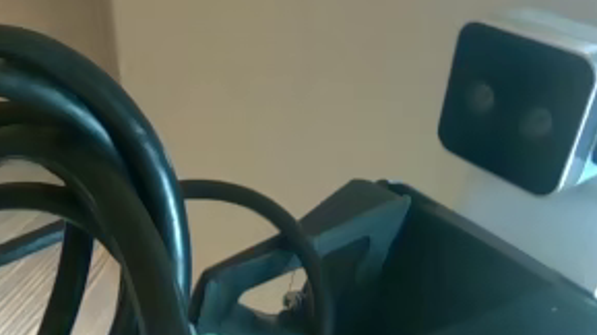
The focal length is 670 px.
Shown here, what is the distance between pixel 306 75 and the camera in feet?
2.976

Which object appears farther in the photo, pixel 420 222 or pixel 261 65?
pixel 261 65

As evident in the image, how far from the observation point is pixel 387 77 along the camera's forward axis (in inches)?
35.65

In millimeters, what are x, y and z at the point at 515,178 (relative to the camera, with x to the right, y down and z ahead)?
(60, 4, 201)

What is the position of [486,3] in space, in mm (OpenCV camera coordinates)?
(226, -201, 879)

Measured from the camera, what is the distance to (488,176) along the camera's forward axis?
0.724ft

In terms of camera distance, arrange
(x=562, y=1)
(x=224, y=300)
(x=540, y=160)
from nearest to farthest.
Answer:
(x=224, y=300)
(x=540, y=160)
(x=562, y=1)

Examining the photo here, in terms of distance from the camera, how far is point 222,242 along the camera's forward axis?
3.161 feet

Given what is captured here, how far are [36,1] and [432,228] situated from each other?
568 mm

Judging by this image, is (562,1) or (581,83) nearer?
(581,83)

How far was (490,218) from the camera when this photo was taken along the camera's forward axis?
0.221 metres

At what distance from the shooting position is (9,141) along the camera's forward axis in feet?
0.336

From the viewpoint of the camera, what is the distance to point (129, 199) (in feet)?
0.309

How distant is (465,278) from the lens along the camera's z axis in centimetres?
20.1

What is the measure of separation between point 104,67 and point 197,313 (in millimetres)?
740

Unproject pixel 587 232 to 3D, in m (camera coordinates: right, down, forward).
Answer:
(0.081, 0.019, 0.206)

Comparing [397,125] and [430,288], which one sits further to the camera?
[397,125]

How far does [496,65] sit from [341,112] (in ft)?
2.367

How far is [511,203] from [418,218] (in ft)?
0.093

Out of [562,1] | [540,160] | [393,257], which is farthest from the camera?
[562,1]

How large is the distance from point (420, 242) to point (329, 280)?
31 mm

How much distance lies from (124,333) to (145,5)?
843 mm

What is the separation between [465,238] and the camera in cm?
20.3
